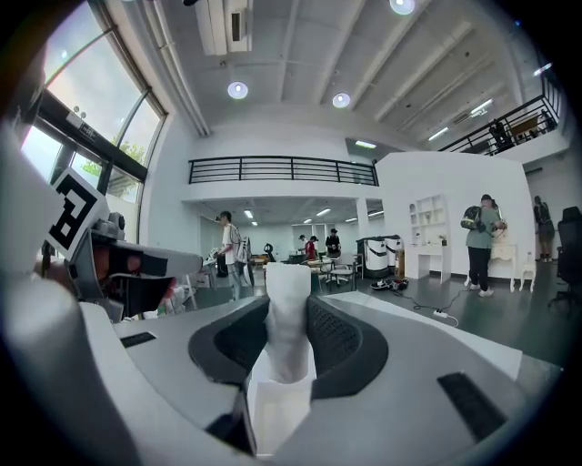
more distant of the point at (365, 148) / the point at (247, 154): The point at (365, 148).
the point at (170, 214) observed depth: 2.73 m.
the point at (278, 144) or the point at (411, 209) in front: The point at (411, 209).
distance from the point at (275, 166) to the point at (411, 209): 3.97 m.
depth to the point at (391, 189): 3.55 m.
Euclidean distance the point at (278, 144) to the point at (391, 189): 3.74 m.
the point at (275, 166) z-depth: 3.78 m.
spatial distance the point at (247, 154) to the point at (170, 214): 2.69 m.
